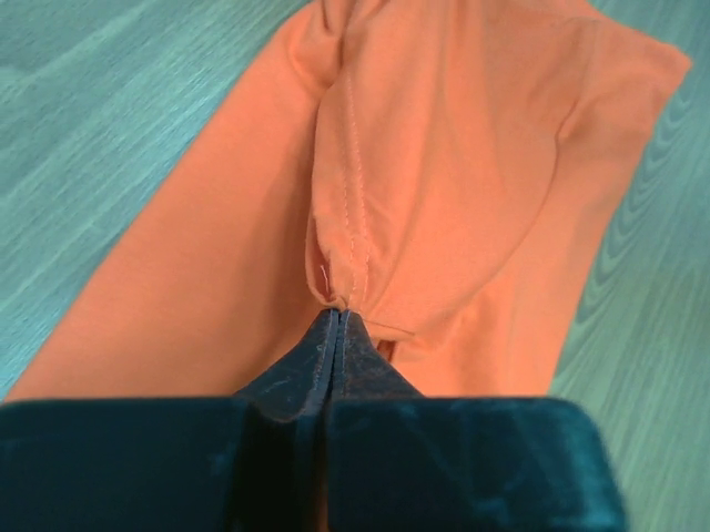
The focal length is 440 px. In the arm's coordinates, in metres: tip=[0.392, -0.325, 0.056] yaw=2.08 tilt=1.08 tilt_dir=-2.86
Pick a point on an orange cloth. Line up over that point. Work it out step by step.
Orange cloth: at (417, 163)
Going straight down, the gripper lands at: (309, 322)
Gap right in the image ≈ 0.035 m
Gap up in the image ≈ 0.063 m
Image right, in the arm's axes = (cos(yaw), sin(yaw)) = (cos(2.08), sin(2.08)) = (-0.487, 0.873)
Image up, in the arm's axes = (-sin(yaw), cos(yaw)) = (-0.873, -0.487)
Move = gap right · image right + gap up · image up = 0.035 · (-0.487, 0.873) + 0.063 · (-0.873, -0.487) = (-0.072, 0.000) m
Target = tip + move = (0.392, -0.325) + (-0.072, 0.000) = (0.320, -0.325) m
Length of the move = √((-0.072)² + 0.000²) = 0.072 m
Lined up to begin with (within 0.02 m)? 0.072 ≥ 0.02, so no
